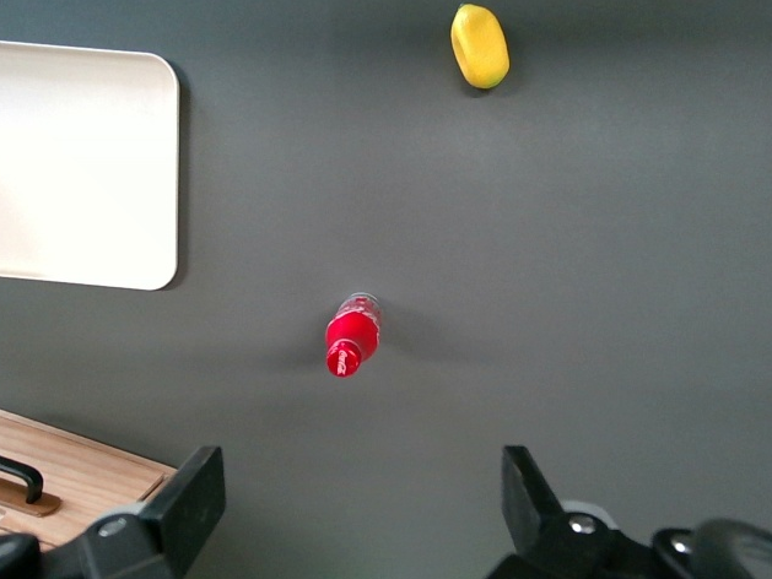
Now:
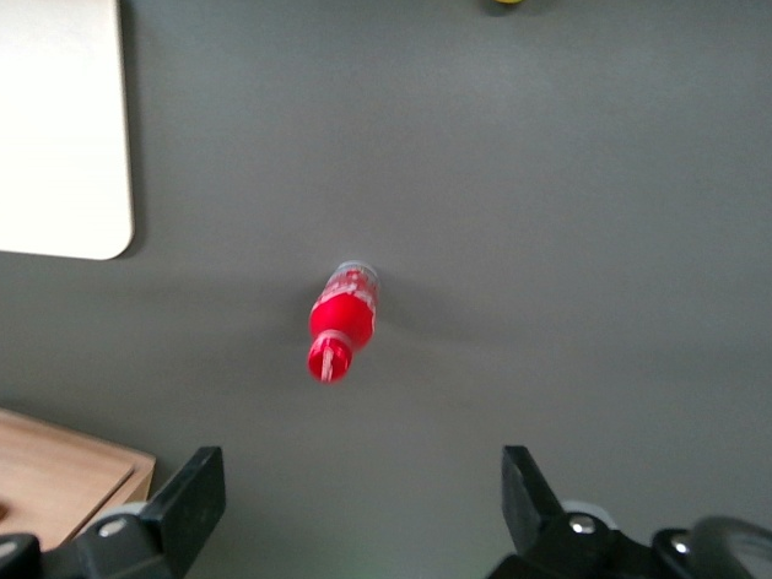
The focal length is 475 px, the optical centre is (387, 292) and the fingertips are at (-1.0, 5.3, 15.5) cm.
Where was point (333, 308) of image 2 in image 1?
[345, 322]
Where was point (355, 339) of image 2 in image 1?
[363, 348]
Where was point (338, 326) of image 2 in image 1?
[349, 336]
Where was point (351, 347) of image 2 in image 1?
[360, 353]
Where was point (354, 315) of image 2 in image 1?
[362, 329]
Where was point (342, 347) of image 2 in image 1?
[353, 351]
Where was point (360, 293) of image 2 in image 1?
[367, 313]
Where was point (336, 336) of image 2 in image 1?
[349, 341]
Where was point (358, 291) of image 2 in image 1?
[366, 311]
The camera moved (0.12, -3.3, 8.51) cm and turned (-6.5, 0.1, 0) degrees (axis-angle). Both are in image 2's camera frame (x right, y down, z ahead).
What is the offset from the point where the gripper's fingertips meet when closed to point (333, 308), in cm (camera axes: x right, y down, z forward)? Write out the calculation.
In image 1: (345, 322)
Lens distortion: small
Corrected for the turn = (345, 322) rotated by (6.5, -0.1, 0) degrees = (344, 268)
Disparity in y = 268 - 308 = -40 px
Pixels from centre = 268 - 292 = -24 px
Depth = (focal length * move down - pixels from centre * move ahead) / disparity = (475 * (-3.3) - (-24) * 8.51) / (-40) = (-1567.5 - (-204.24)) / (-40) = -1363.26 / (-40) = 34.1 cm
Right of the camera = (x - centre x) * depth / focal length = (333 - 387) * 34.1 / 475 = -3.9 cm
Down from the camera = (y - centre y) * depth / focal length = (308 - 292) * 34.1 / 475 = 1.1 cm
Offset = (right, down, depth) - fingertips = (-3.9, 1.1, 34.1) - (-1.0, 5.3, 15.5) = (-2.9, -4.2, 18.6) cm
Between the fingers? no
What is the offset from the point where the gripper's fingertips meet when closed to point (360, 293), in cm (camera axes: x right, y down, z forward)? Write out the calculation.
In image 1: (367, 313)
Lens distortion: small
Corrected for the turn = (367, 313) rotated by (6.5, -0.1, 0) degrees = (366, 259)
Disparity in y = 259 - 293 = -34 px
Pixels from centre = 259 - 292 = -33 px
Depth = (focal length * move down - pixels from centre * move ahead) / disparity = (475 * (-3.3) - (-33) * 8.51) / (-34) = (-1567.5 - (-280.83)) / (-34) = -1286.67 / (-34) = 37.8 cm
Right of the camera = (x - centre x) * depth / focal length = (360 - 387) * 37.8 / 475 = -2.1 cm
Down from the camera = (y - centre y) * depth / focal length = (293 - 292) * 37.8 / 475 = 0.1 cm
Offset = (right, down, depth) - fingertips = (-2.1, 0.1, 37.8) - (-1.0, 5.3, 15.5) = (-1.1, -5.2, 22.3) cm
Between the fingers? no
